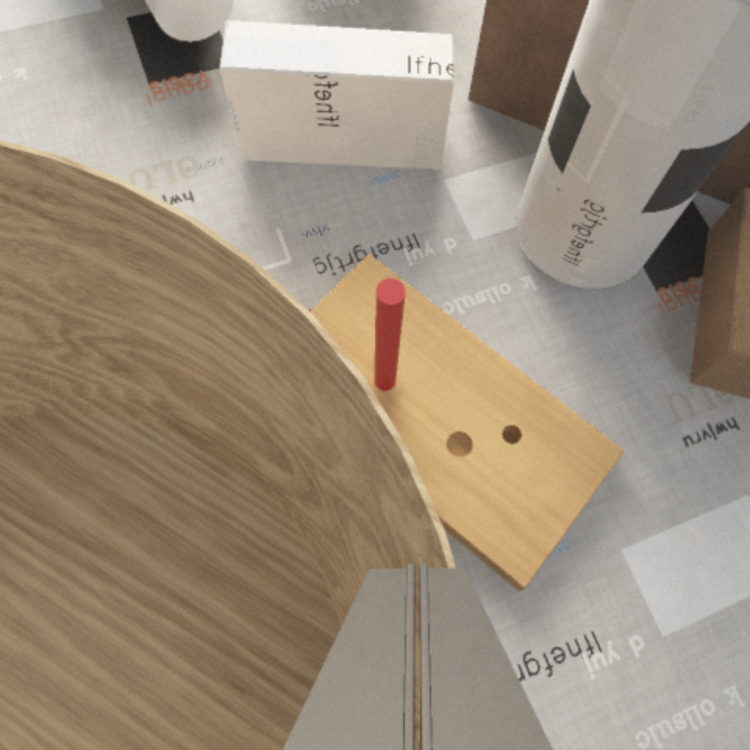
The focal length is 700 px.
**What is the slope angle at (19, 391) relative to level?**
about 76°

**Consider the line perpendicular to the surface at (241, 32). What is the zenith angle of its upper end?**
about 0°

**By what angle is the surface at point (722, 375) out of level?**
about 90°

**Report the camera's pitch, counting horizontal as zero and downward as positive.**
about 69°

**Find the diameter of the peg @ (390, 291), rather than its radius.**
about 0.7 centimetres

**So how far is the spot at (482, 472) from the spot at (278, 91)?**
about 14.6 centimetres

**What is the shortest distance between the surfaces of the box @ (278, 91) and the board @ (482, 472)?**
about 4.4 centimetres

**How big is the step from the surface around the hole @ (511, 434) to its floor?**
about 0.8 centimetres

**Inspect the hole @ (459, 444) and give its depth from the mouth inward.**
about 0.4 centimetres

